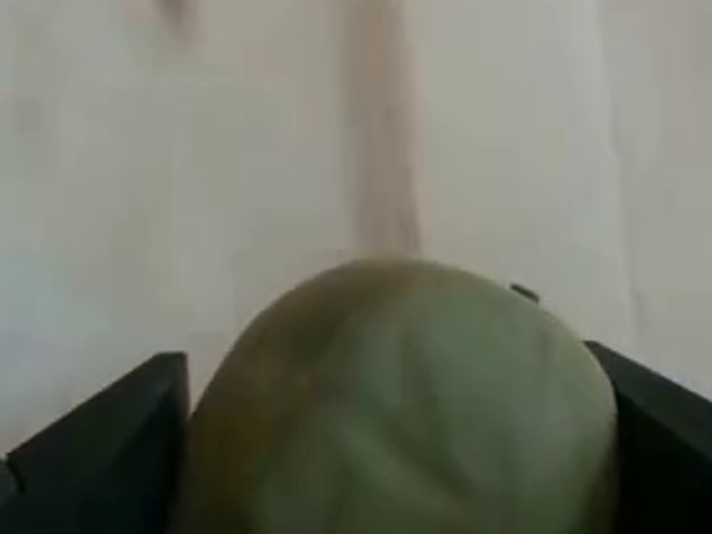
The estimated depth of the surface at (659, 156) from the camera is 7.1 inches.
For the surface at (520, 377) versus the surface at (423, 95), the deeper object is the surface at (423, 95).
The surface at (387, 476) appears at a camera distance of 3.5 inches.
The range from the camera to the surface at (237, 174) is 6.5 inches.
